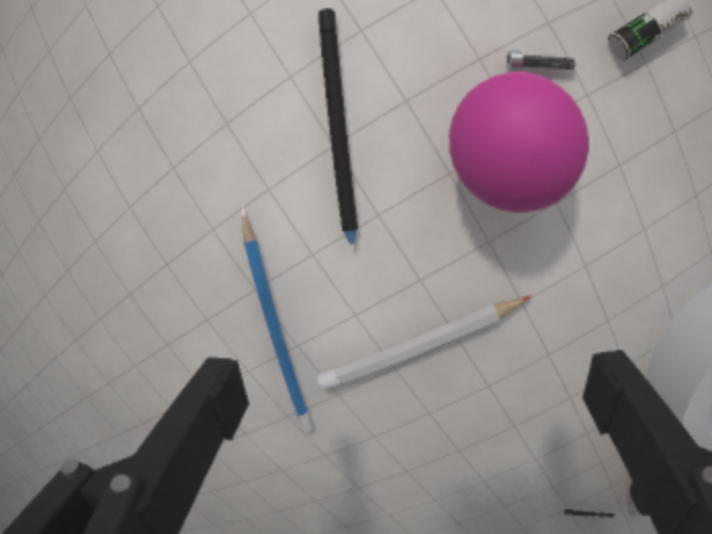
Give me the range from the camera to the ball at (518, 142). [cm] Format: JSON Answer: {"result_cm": 12.7}
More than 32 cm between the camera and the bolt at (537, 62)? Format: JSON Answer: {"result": false}
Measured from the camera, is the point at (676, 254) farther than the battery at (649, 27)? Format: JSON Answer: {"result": true}
